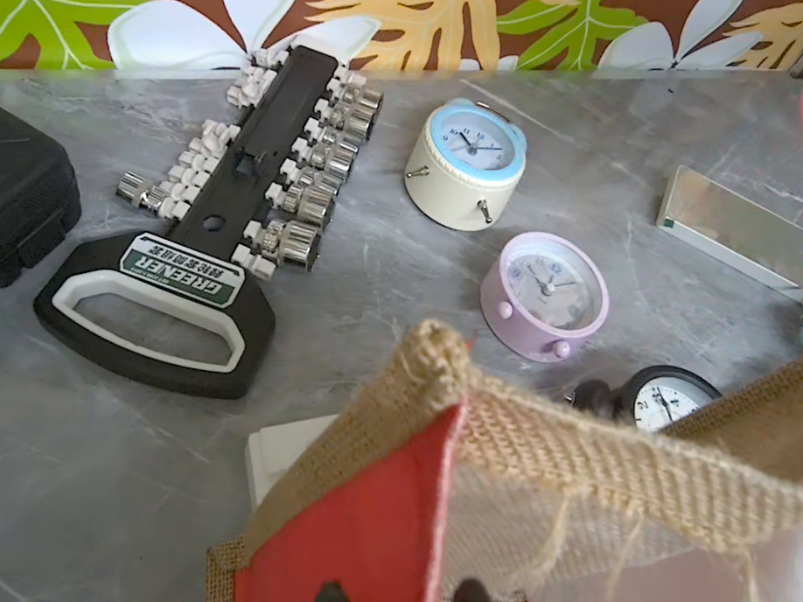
[request] Give me the range from the camera to the lilac clock.
[reply] roughly 42.2 cm
[request] Exceeds 16 cm in width: the lilac clock? Write 1 for yes and 0 for no.
[reply] 0
